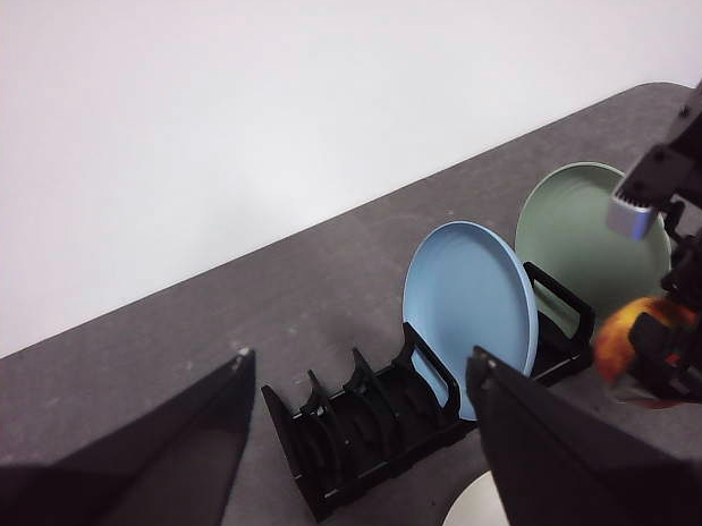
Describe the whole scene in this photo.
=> A black slotted rack stands on a dark grey surface with a pale wall or backdrop behind it, and coloured plates are in and around it. Dark gripper fingers reach in from the bottom edge, and part of another dark mechanical device is visible at the right beside a blurry orange and yellow object. Part of a whitish round item also shows at the bottom.
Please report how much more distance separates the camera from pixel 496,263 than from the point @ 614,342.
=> 19.7 cm
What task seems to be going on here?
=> Placing plates in a rack
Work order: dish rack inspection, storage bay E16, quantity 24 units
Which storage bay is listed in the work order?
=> E16
